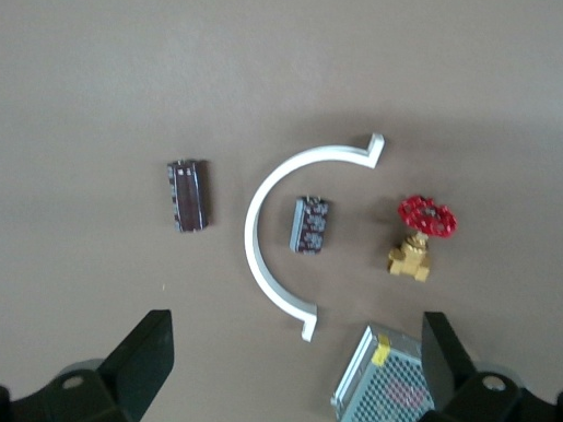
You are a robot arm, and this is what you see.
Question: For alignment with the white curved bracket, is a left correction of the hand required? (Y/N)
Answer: Y

